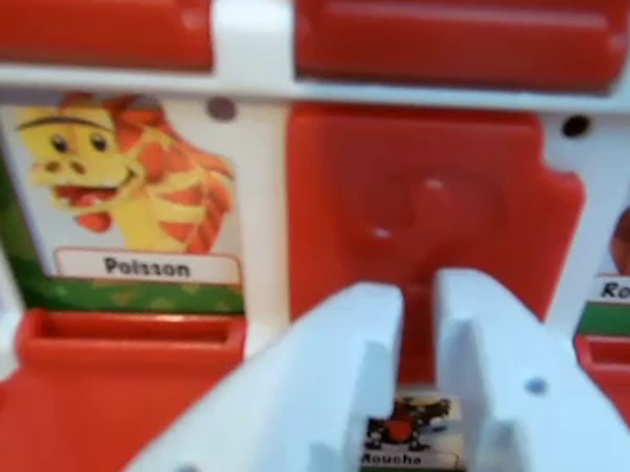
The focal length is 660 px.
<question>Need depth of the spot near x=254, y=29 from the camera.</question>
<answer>49 mm.</answer>
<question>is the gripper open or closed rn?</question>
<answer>Nearly closed, small gap</answer>
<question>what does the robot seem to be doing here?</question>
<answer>Handling flaps on a picture game</answer>
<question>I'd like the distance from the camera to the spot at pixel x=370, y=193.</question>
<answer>60 mm.</answer>
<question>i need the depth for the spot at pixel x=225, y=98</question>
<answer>58 mm.</answer>
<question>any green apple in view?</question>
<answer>No, there's no green apple in view.</answer>
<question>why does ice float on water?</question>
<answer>Ice is less dense than liquid water, so it floats.</answer>
